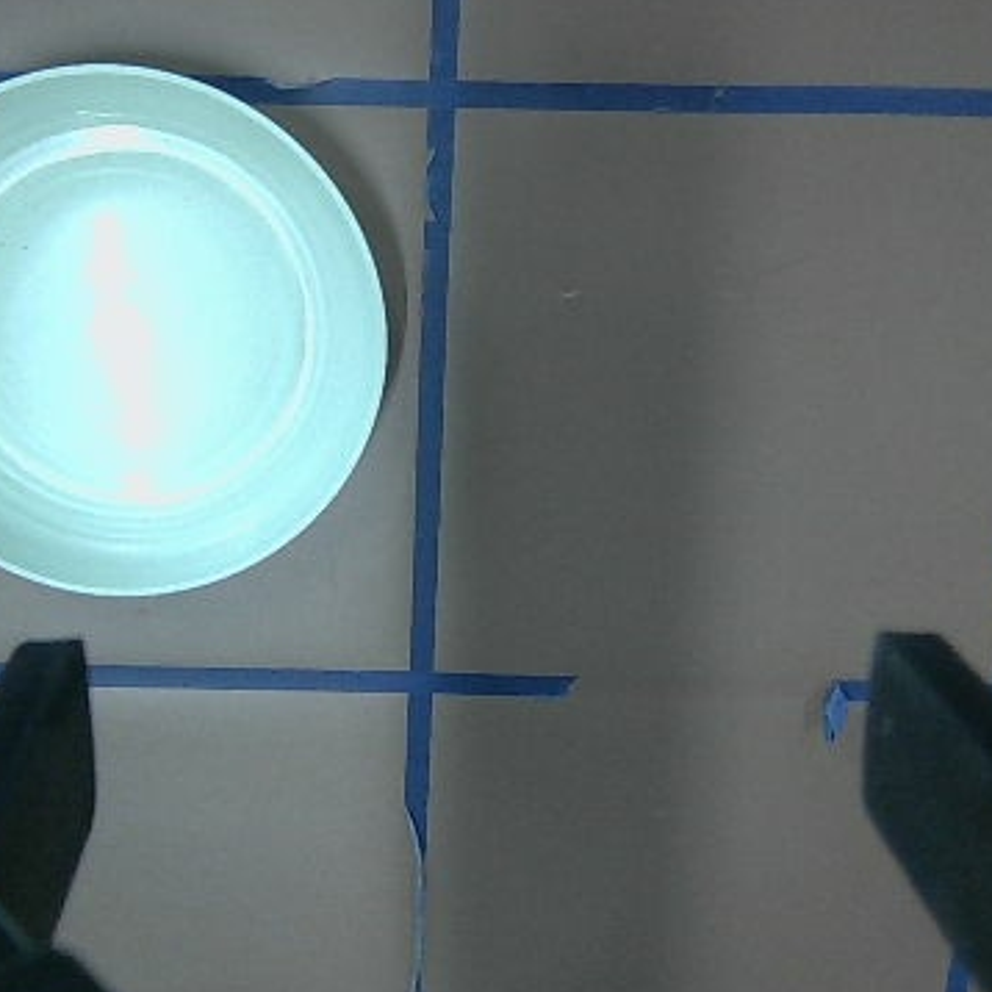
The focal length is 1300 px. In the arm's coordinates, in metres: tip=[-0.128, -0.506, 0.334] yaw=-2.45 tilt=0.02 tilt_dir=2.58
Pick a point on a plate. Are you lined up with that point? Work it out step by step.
Plate: at (117, 306)
Going straight down, the gripper lands at: (427, 257)
Offset right in the image ≈ -0.115 m
Offset up in the image ≈ -0.016 m
Image right, in the arm's axes = (cos(yaw), sin(yaw)) = (cos(-2.45), sin(-2.45)) = (-0.770, -0.638)
Image up, in the arm's axes = (-sin(yaw), cos(yaw)) = (0.638, -0.770)
Move = offset right × image right + offset up × image up = -0.115 × (-0.770, -0.638) + (-0.016) × (0.638, -0.770) = (0.078, 0.086) m
Goal = tip + move = (-0.128, -0.506) + (0.078, 0.086) = (-0.050, -0.420) m
Distance to move = √(0.078² + 0.086²) = 0.116 m
Lined up (within 0.02 m)? 0.116 ≥ 0.02, so no
